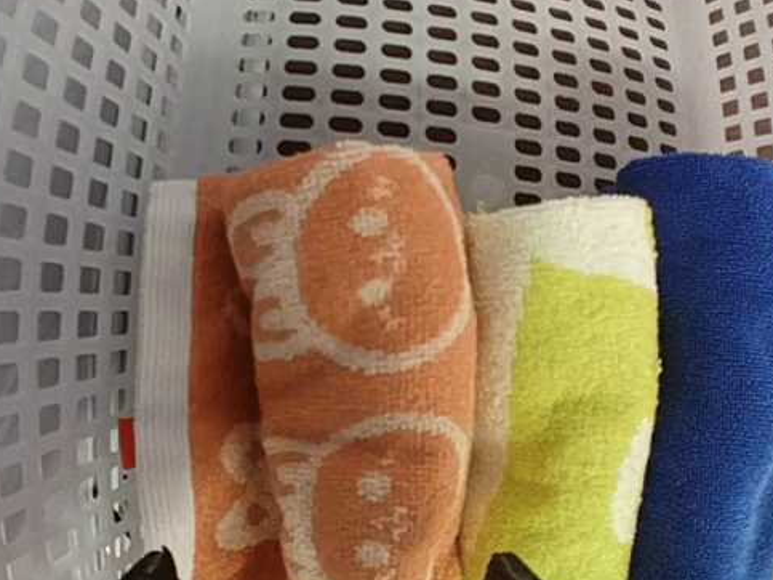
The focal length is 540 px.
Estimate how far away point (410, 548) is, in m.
0.10
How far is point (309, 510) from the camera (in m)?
0.11
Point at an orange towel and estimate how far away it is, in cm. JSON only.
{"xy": [348, 231], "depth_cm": 10.8}
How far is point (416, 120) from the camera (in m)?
0.17
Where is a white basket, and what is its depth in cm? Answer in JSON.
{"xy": [74, 55], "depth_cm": 10.2}
